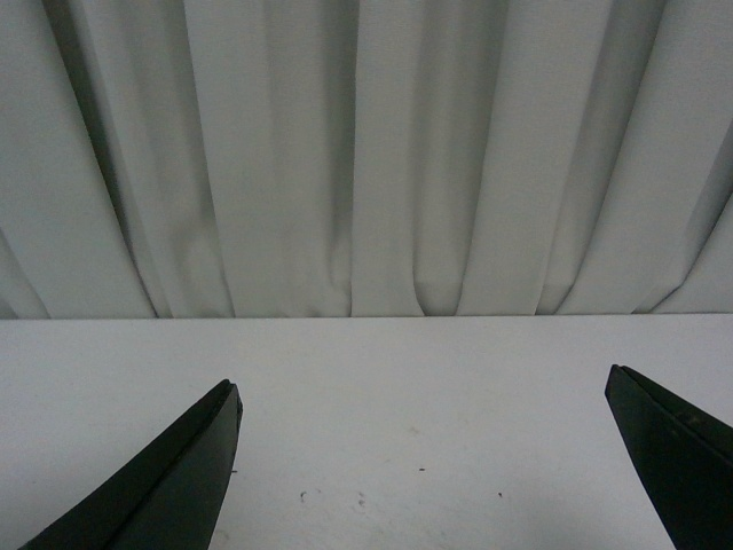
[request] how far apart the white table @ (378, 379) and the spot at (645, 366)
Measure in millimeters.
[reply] Approx. 283 mm.
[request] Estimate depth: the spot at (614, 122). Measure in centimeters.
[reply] Approx. 42.6 cm.
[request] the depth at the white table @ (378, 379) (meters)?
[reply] Approx. 0.464 m.
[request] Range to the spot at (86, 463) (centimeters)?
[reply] Approx. 38.2 cm.
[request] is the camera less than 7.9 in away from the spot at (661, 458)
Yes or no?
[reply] Yes.
